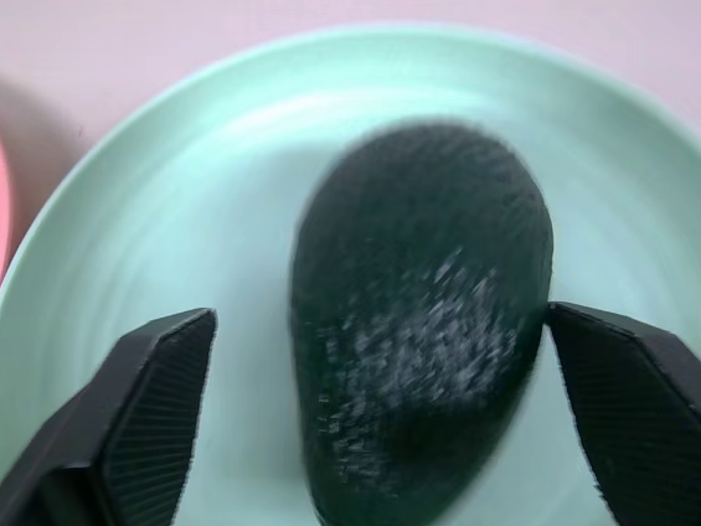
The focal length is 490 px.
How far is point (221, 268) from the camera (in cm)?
14.5
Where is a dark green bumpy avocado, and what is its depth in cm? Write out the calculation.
Pixel: (419, 321)
Endpoints: (292, 332), (538, 342)
Size in the image = sqrt((538 - 292)^2 + (342 - 332)^2) = 246 px
True size ≈ 4.6 cm
Depth = focal length * true size / size in the image = 490 * 4.6 / 246 = 9.2 cm
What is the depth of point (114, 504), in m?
0.060
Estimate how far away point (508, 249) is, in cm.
9.0
